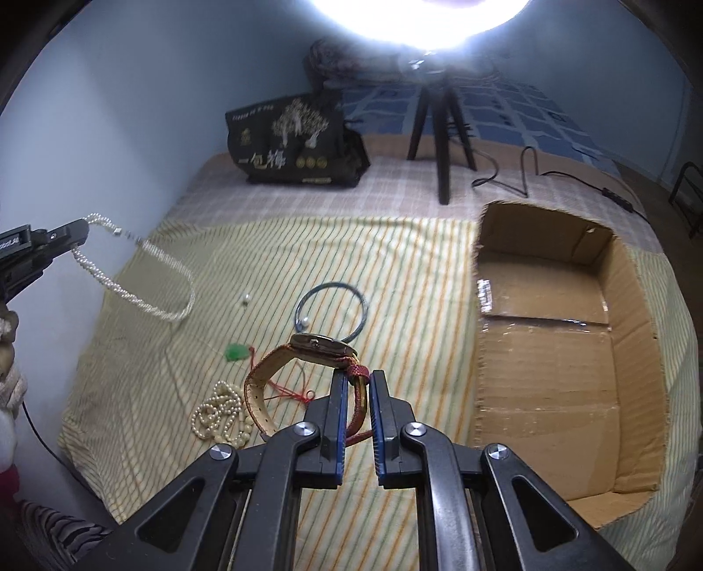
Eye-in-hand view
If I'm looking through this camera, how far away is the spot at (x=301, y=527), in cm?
15.9 cm.
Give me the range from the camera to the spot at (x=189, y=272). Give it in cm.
33.5 cm.
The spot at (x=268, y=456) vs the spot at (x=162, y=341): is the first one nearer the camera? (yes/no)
Yes.
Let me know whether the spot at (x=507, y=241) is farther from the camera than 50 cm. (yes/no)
No.
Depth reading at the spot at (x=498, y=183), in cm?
32.9 cm.
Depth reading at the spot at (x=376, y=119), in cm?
54.3 cm.
